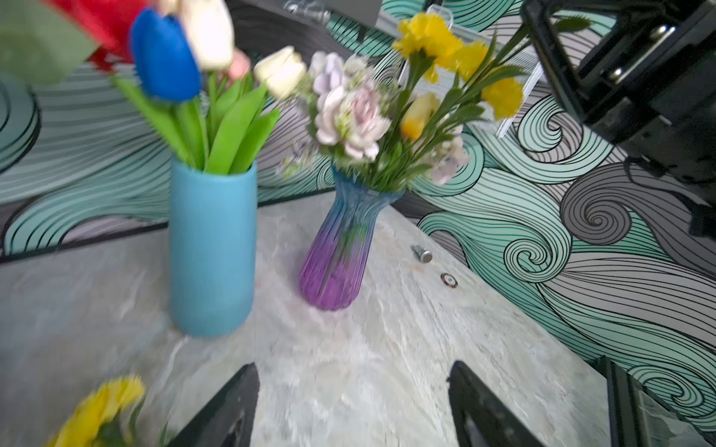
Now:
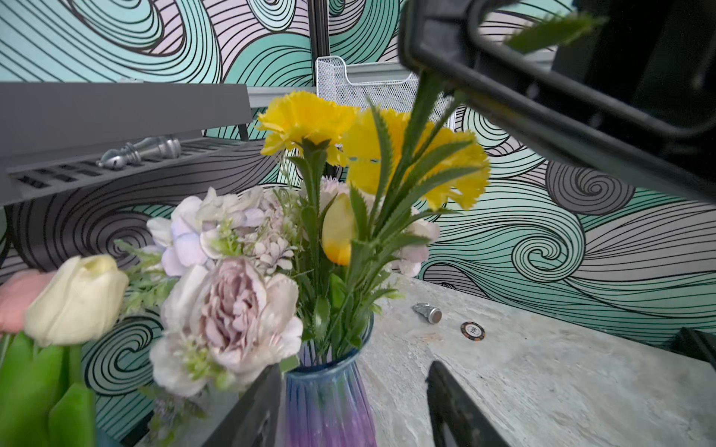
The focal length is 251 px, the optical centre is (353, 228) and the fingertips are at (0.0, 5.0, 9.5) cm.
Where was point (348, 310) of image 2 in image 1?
[397, 170]
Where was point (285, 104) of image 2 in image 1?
[425, 19]
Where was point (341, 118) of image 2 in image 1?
[452, 42]
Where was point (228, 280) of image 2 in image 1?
[362, 97]
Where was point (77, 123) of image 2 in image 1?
out of view
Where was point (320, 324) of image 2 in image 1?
[380, 167]
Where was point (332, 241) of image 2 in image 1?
[411, 118]
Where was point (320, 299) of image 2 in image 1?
[385, 153]
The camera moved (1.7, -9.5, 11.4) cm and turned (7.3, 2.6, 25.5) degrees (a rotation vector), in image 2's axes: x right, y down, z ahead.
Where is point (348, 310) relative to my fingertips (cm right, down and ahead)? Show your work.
Match in image 1: (397, 170)
Lens distortion: small, but non-square pixels can throw off triangulation
Depth by eye ~ 17.7 cm
Right of the camera ~ -0.3 cm
Down from the camera ~ 5.4 cm
Offset = (right, down, depth) - fingertips = (-0.3, 5.4, 17.7) - (0.0, 5.0, 9.5) = (-0.3, 0.4, 8.2) cm
Is that point where the fingertips would close? no
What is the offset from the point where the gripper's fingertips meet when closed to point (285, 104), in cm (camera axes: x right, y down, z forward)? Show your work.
Match in image 1: (425, 19)
Lens distortion: small, but non-square pixels can throw off triangulation
Depth by eye ~ 15.0 cm
Right of the camera ~ -4.0 cm
Down from the camera ~ -6.9 cm
Offset = (right, down, depth) - fingertips = (-4.0, -6.9, 15.0) - (0.0, 5.0, 9.5) = (-4.0, -11.9, 5.5) cm
Is that point where the fingertips would close? no
